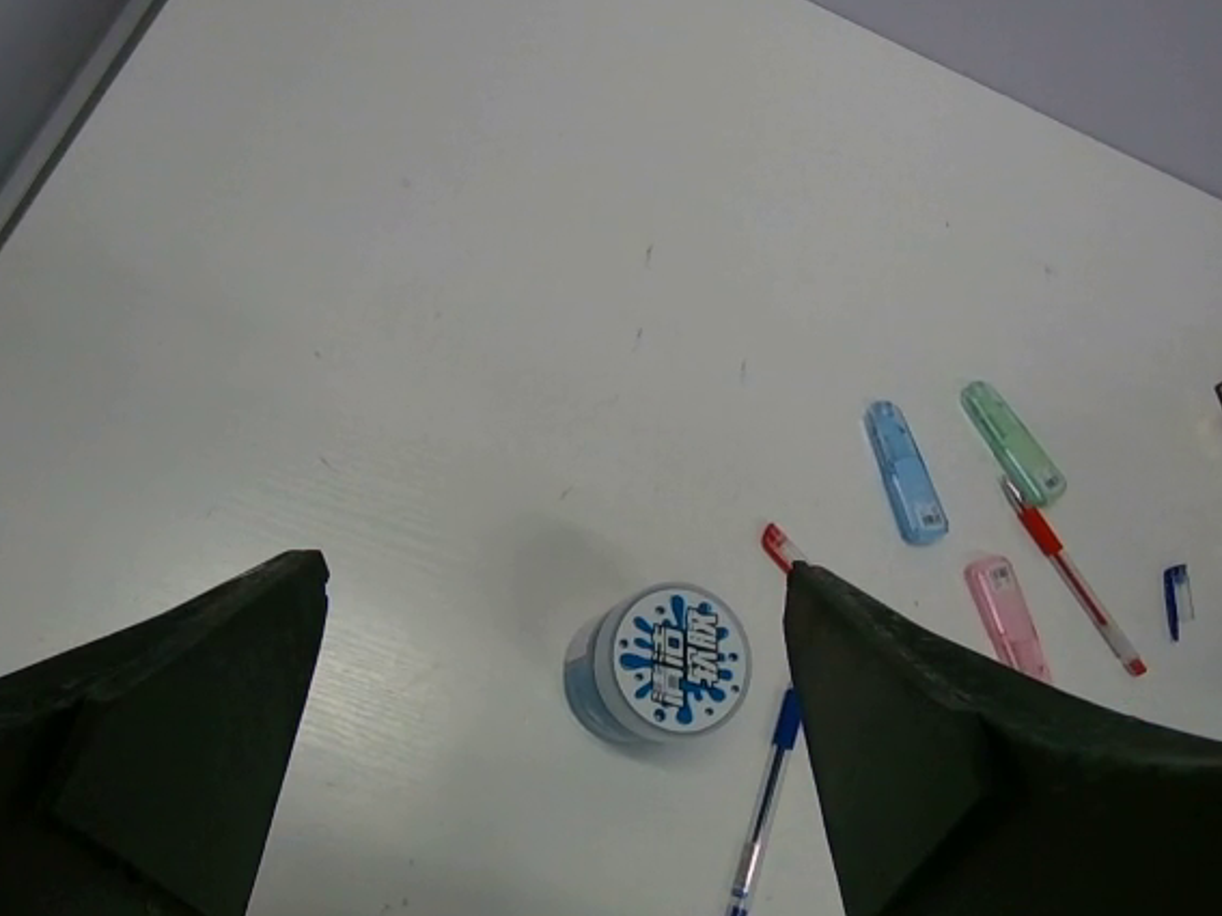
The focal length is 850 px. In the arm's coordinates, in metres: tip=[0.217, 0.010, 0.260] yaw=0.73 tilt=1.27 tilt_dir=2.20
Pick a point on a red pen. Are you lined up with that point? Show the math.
Red pen: at (1031, 518)
Going straight down, the gripper lands at: (410, 715)
Offset right in the image ≈ 0.353 m
Offset up in the image ≈ 0.123 m
Image right, in the arm's axes = (cos(yaw), sin(yaw)) = (cos(0.73), sin(0.73)) = (0.745, 0.667)
Image up, in the arm's axes = (-sin(yaw), cos(yaw)) = (-0.667, 0.745)
Move = offset right * image right + offset up * image up = 0.353 * (0.745, 0.667) + 0.123 * (-0.667, 0.745) = (0.181, 0.327) m
Target = tip + move = (0.217, 0.010) + (0.181, 0.327) = (0.398, 0.337) m
Distance to move = sqrt(0.181^2 + 0.327^2) = 0.374 m
Lined up (within 0.02 m)? 0.374 >= 0.02, so no
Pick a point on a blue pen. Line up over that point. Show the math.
Blue pen: at (764, 820)
Going straight down, the gripper lands at: (410, 715)
Offset right in the image ≈ 0.170 m
Offset up in the image ≈ -0.043 m
Image right, in the arm's axes = (cos(yaw), sin(yaw)) = (cos(0.73), sin(0.73)) = (0.745, 0.667)
Image up, in the arm's axes = (-sin(yaw), cos(yaw)) = (-0.667, 0.745)
Move = offset right * image right + offset up * image up = 0.170 * (0.745, 0.667) + (-0.043) * (-0.667, 0.745) = (0.155, 0.081) m
Target = tip + move = (0.217, 0.010) + (0.155, 0.081) = (0.372, 0.091) m
Distance to move = sqrt(0.155^2 + 0.081^2) = 0.175 m
Lined up before the move (within 0.02 m)? 0.175 >= 0.02, so no
